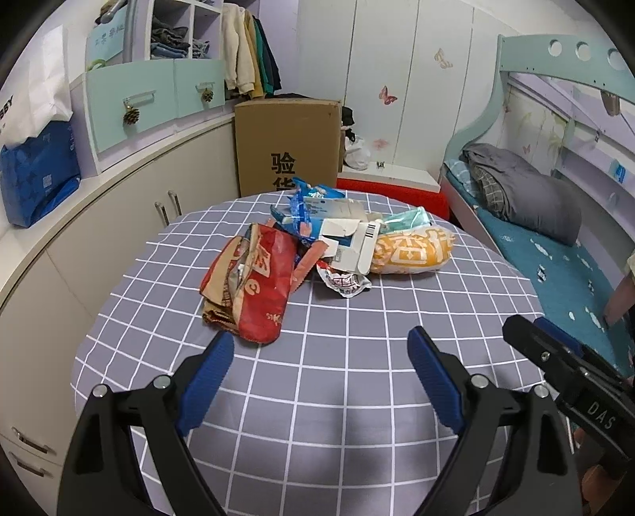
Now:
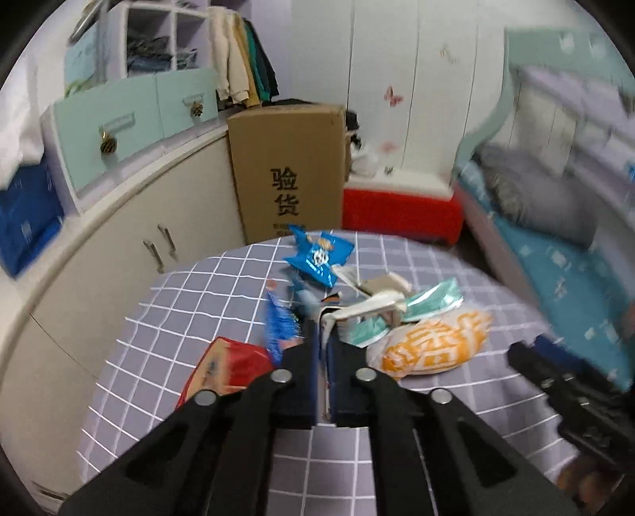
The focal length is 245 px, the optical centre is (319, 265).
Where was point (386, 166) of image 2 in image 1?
[377, 161]
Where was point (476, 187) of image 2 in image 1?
[462, 182]
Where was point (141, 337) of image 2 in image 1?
[160, 254]
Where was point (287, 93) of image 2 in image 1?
[289, 88]
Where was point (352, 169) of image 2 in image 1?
[345, 161]
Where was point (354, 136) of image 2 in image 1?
[349, 130]
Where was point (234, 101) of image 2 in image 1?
[240, 92]
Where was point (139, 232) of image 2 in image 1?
[151, 195]
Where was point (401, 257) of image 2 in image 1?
[383, 205]
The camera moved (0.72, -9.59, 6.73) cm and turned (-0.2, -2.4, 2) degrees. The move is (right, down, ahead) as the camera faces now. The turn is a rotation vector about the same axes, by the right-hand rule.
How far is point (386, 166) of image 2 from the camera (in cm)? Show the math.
Match in image 1: (377, 161)
Lens distortion: too large to triangulate
Depth by eye ≈ 151.2 cm
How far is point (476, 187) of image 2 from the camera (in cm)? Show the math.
Match in image 1: (462, 182)
Lens distortion: too large to triangulate
Depth by eye ≈ 121.8 cm
